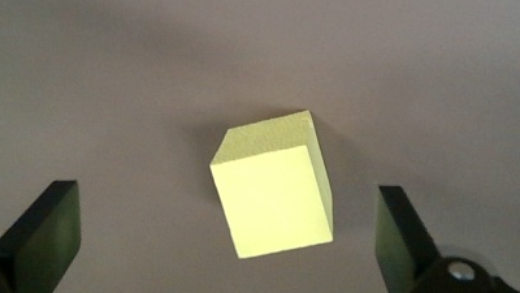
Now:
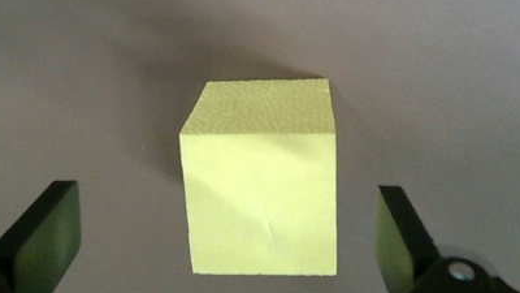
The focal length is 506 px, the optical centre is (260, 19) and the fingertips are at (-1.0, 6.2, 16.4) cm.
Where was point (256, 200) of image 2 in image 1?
[269, 200]
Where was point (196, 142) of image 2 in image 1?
[221, 168]
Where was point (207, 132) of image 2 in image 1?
[227, 160]
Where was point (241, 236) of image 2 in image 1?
[265, 226]
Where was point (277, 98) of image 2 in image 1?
[275, 130]
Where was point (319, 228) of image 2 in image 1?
[315, 211]
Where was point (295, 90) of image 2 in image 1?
[285, 121]
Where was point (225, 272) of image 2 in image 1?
[260, 253]
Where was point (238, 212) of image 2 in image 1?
[259, 211]
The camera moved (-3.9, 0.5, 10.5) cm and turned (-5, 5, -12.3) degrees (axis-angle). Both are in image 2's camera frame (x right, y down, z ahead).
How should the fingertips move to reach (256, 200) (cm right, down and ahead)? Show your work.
In image 1: (269, 200)
Lens distortion: small
Corrected for the turn = (269, 200) rotated by (5, -5, 12.3) degrees = (192, 146)
Parallax in x = 192 − 256 = -64 px
Pixels from centre = 192 − 260 = -68 px
Depth = (focal length × move right − pixels from centre × move ahead) / parallax = (506 × (-3.9) − (-68) × 10.5) / (-64) = (-1973.4 − (-714)) / (-64) = -1259.4 / (-64) = 19.7 cm
Right of the camera = (x − centre x) × depth / focal length = (256 − 260) × 19.7 / 506 = -0.2 cm
Down from the camera = (y − centre y) × depth / focal length = (200 − 19) × 19.7 / 506 = 7.0 cm
Offset = (right, down, depth) − fingertips = (-0.2, 7.0, 19.7) − (-1.0, 6.2, 16.4) = (0.8, 0.8, 3.3) cm
Between the fingers? no
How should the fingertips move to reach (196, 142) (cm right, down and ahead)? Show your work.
In image 1: (221, 168)
Lens distortion: small
Corrected for the turn = (221, 168) rotated by (5, -5, 12.3) degrees = (152, 107)
Parallax in x = 152 − 196 = -44 px
Pixels from centre = 152 − 260 = -108 px
Depth = (focal length × move right − pixels from centre × move ahead) / parallax = (506 × (-3.9) − (-108) × 10.5) / (-44) = (-1973.4 − (-1134)) / (-44) = -839.4 / (-44) = 19.1 cm
Right of the camera = (x − centre x) × depth / focal length = (196 − 260) × 19.1 / 506 = -2.4 cm
Down from the camera = (y − centre y) × depth / focal length = (142 − 19) × 19.1 / 506 = 4.6 cm
Offset = (right, down, depth) − fingertips = (-2.4, 4.6, 19.1) − (-1.0, 6.2, 16.4) = (-1.4, -1.6, 2.7) cm
Between the fingers? no
